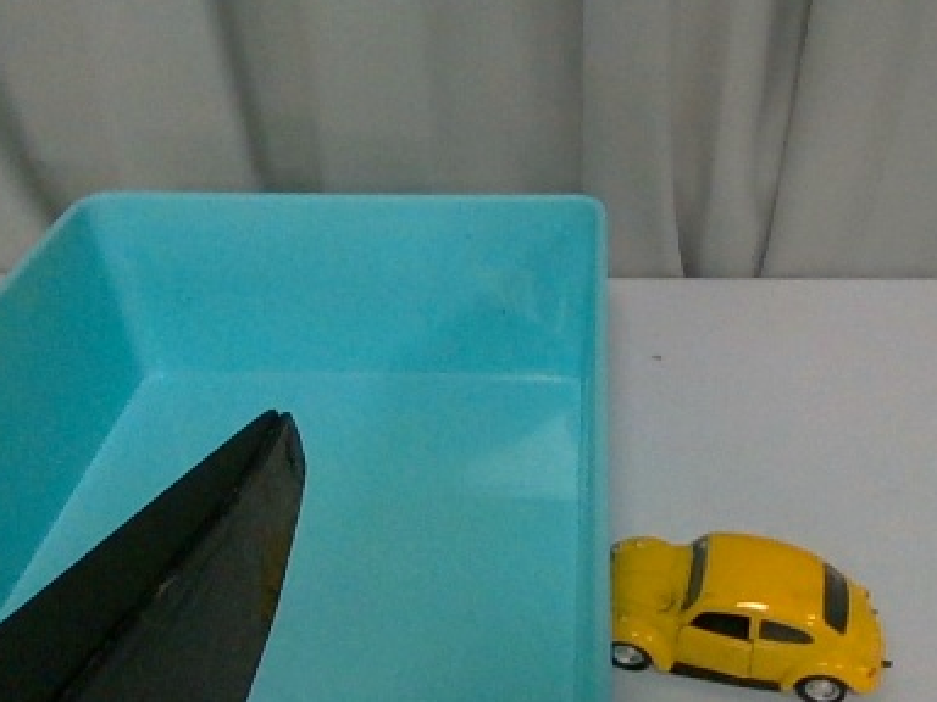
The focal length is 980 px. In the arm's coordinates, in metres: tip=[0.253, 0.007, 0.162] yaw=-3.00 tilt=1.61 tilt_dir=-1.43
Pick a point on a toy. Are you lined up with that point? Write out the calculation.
Toy: pixel (745, 615)
Where the gripper would land if lowered straight down: below the image
Error right in the image: about 0.049 m
Error up in the image: about 0.156 m
Image right, in the arm's axes = (cos(yaw), sin(yaw)) = (cos(-3.00), sin(-3.00)) = (-0.990, -0.141)
Image up, in the arm's axes = (-sin(yaw), cos(yaw)) = (0.141, -0.990)
Move = error right * image right + error up * image up = 0.049 * (-0.990, -0.141) + 0.156 * (0.141, -0.990) = (-0.027, -0.161) m
Target = tip + move = (0.253, 0.007) + (-0.027, -0.161) = (0.226, -0.154) m
Length of the move = sqrt((-0.027)^2 + (-0.161)^2) = 0.163 m
Lined up (within 0.02 m)? 0.163 >= 0.02, so no
